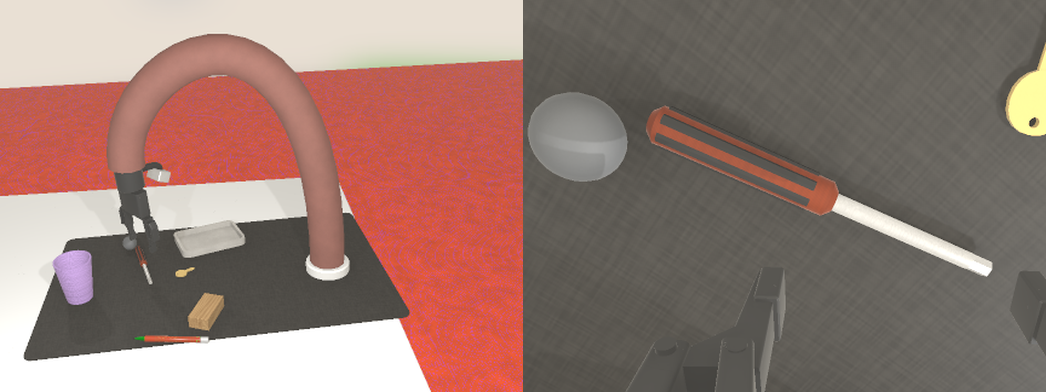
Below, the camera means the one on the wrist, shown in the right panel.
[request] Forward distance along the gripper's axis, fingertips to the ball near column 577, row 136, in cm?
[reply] 4.2 centimetres
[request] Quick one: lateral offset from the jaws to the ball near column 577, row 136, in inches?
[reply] 4.1 inches left
